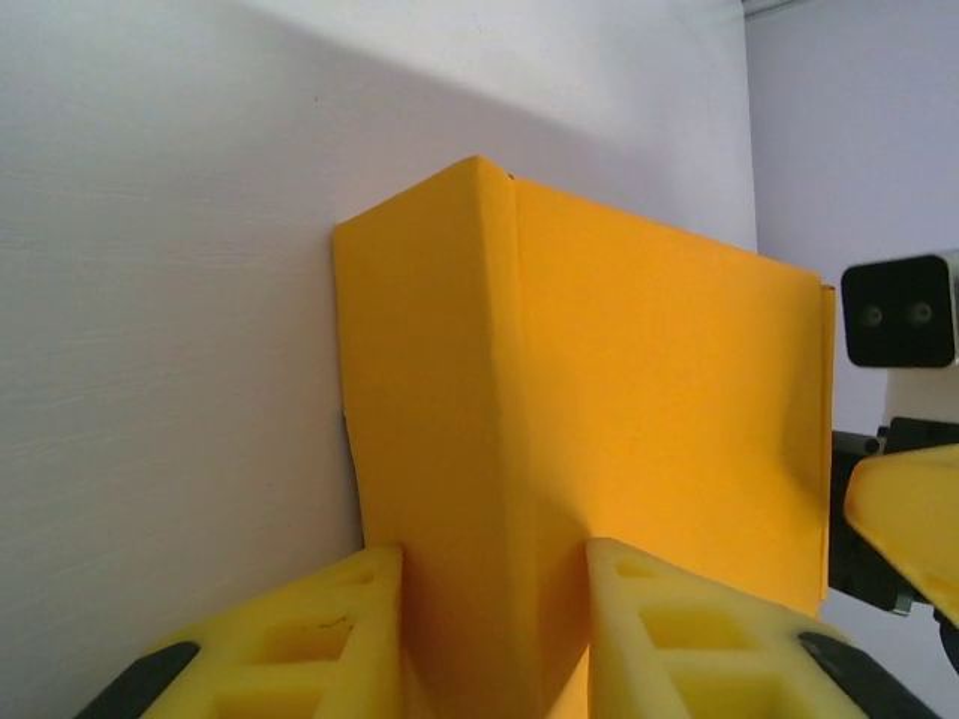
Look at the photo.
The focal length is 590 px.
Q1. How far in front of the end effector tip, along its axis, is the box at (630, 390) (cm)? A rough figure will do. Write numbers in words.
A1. two centimetres

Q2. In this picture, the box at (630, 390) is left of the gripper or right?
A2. right

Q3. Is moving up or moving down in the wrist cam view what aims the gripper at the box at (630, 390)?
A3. up

